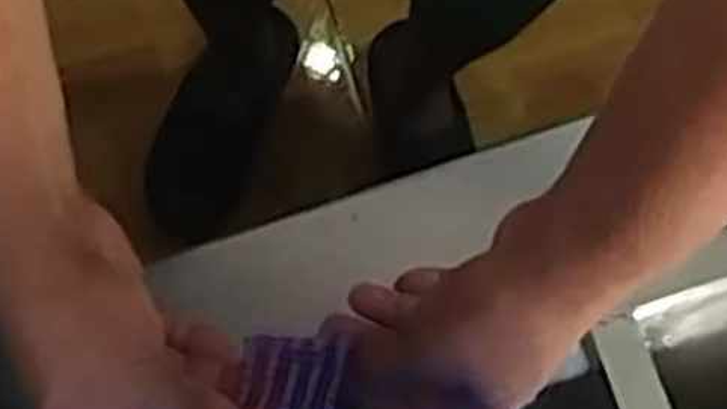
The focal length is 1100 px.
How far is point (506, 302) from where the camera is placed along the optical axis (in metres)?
0.415

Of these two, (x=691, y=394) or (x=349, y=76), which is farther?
(x=349, y=76)

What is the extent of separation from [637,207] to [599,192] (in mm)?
15

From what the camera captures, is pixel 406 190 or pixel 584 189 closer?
pixel 584 189

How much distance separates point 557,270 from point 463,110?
0.745 m

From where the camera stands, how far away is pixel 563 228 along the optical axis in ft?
1.318

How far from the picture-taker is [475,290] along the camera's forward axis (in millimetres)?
426

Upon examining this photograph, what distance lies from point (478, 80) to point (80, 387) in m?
0.827

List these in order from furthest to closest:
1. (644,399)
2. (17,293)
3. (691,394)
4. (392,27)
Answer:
(392,27) > (691,394) > (644,399) > (17,293)

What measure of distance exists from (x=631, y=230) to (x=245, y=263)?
239 millimetres

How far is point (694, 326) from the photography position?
607mm

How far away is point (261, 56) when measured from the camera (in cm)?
116.1

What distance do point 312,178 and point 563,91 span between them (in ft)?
0.921

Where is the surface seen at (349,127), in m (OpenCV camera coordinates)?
(-0.016, -0.083, 1.186)

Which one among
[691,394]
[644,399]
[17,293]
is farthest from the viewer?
[691,394]

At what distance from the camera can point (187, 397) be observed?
411mm

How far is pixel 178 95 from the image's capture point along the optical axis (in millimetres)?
1122

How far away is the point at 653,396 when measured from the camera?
1.841ft

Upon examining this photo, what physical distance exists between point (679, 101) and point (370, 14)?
0.824 m

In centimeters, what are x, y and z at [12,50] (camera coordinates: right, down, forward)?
(-11.6, -5.1, 35.9)

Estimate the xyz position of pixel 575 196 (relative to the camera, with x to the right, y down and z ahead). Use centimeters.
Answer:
(7.6, -0.3, 40.2)

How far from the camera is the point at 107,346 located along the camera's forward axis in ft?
1.297

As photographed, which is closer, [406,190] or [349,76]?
[406,190]
